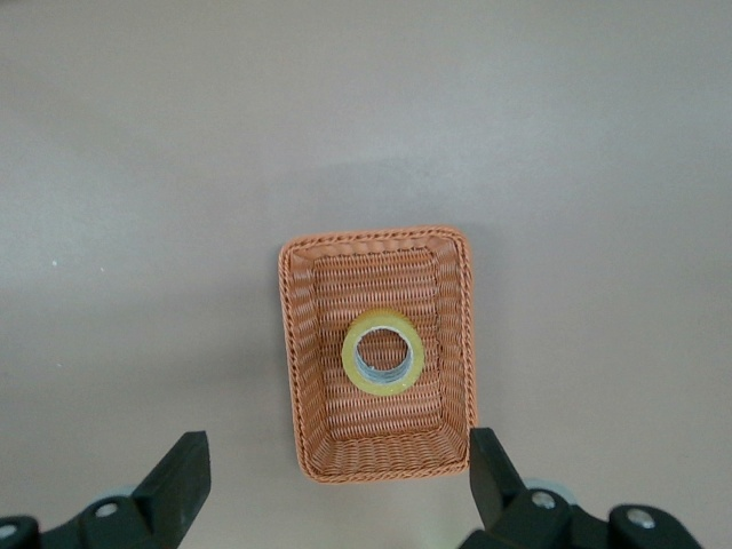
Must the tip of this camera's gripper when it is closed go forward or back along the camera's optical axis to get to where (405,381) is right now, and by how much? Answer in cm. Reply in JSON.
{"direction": "forward", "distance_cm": 43.6}

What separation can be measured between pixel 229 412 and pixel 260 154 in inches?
14.79

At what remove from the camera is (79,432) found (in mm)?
660

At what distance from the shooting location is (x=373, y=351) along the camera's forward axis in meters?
0.640

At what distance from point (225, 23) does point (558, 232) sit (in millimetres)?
528

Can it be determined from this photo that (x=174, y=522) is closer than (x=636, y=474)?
Yes

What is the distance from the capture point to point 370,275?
623 millimetres

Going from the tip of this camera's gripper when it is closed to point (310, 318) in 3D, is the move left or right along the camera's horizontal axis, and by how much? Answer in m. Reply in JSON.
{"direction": "left", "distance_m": 0.071}

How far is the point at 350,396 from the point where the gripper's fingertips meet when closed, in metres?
0.500

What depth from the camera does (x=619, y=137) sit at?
1.945 ft

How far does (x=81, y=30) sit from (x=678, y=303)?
898mm

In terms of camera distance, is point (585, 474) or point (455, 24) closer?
point (455, 24)

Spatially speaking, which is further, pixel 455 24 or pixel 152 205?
pixel 152 205

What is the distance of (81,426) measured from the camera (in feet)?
2.159

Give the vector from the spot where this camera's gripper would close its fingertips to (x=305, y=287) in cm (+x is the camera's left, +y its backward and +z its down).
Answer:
(7.6, -44.7, -4.4)

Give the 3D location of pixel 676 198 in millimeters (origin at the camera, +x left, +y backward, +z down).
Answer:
(-424, -604, -107)

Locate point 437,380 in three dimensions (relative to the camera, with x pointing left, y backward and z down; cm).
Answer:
(-10.0, -64.6, 15.2)

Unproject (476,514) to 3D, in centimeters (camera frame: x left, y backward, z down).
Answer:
(-16.5, -67.5, 36.5)

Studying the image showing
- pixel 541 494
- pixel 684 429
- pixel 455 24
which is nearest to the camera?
pixel 541 494

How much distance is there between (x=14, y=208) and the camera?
0.613 metres

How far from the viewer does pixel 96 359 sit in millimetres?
644

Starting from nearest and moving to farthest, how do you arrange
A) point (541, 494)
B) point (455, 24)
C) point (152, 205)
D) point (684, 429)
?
1. point (541, 494)
2. point (455, 24)
3. point (152, 205)
4. point (684, 429)

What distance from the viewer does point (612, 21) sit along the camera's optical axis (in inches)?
22.50

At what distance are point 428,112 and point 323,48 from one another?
0.162 m

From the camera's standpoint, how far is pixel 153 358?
0.644m

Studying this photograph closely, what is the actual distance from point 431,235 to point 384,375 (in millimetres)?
213

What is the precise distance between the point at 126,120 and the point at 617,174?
67.1 cm
